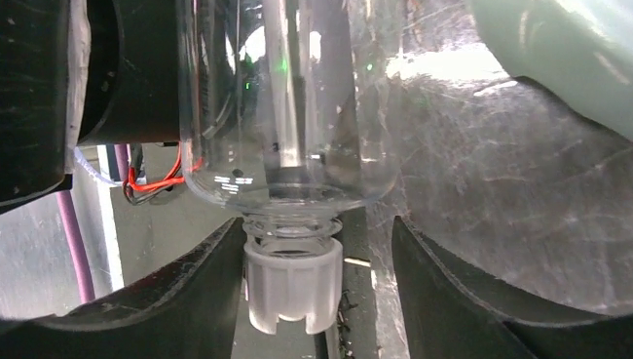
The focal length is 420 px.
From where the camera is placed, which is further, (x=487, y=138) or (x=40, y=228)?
(x=40, y=228)

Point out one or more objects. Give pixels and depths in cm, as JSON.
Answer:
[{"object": "ribbed white cap", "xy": [294, 284], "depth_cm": 12.6}]

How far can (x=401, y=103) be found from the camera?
15.1 cm

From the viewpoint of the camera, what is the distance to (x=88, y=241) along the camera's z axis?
24.1cm

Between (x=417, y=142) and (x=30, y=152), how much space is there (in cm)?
11.5

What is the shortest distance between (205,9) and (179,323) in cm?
8.0

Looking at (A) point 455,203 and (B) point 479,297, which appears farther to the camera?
(A) point 455,203

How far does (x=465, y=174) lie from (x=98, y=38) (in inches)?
4.82

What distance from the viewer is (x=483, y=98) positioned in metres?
0.14

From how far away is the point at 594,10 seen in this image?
0.08m

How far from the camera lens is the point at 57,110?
91 mm

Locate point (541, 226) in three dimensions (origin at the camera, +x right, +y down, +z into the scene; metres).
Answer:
(0.074, 0.015, 0.135)

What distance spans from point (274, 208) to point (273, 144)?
18 mm

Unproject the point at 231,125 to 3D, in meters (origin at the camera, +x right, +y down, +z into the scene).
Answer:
(-0.023, -0.015, 0.115)

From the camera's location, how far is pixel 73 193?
24.3 cm

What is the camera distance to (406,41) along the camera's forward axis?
0.15 metres

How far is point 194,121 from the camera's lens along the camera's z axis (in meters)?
0.12

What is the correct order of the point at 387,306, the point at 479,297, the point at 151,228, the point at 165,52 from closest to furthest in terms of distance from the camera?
the point at 479,297
the point at 165,52
the point at 387,306
the point at 151,228
